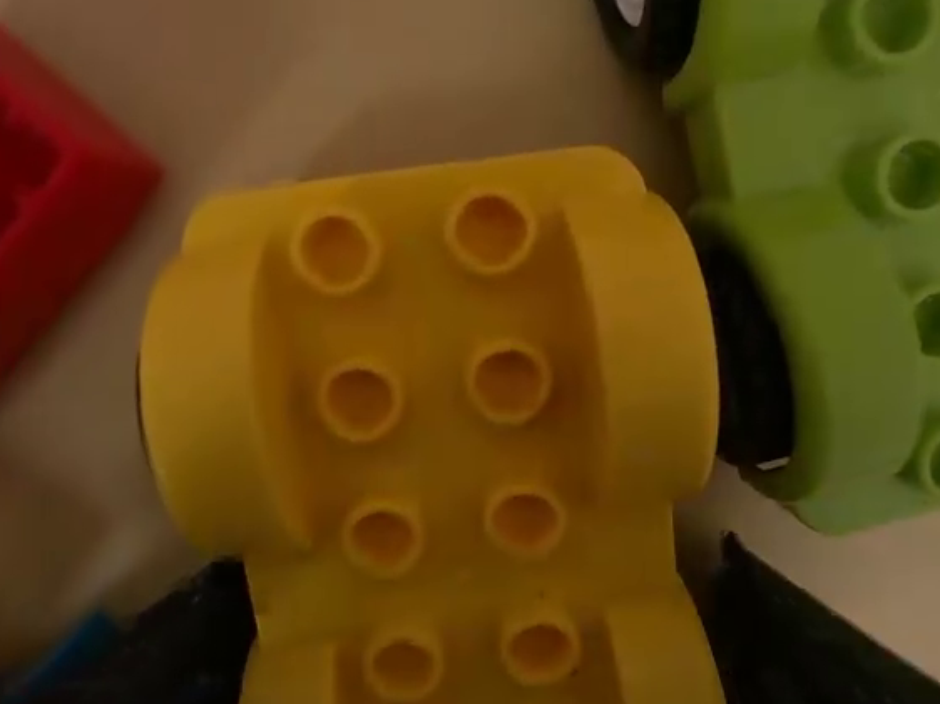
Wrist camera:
Along the image's horizontal, which way should someone push the green block at (833, 84) to move it toward the larger yellow block at (429, 385), right or left?
Answer: left
A hand sweeping in sideways from the right side of the frame would come level with which one first, the larger yellow block at (429, 385) or the green block at (833, 84)?
Answer: the green block
If paint floods the photo upward from the bottom, does the red block at (34, 184) stay clear of it longer than the larger yellow block at (429, 385)?
Answer: yes
If this image were projected onto a see-through screen, is the red block at (34, 184) on the left or right for viewers on the projector's side?
Answer: left
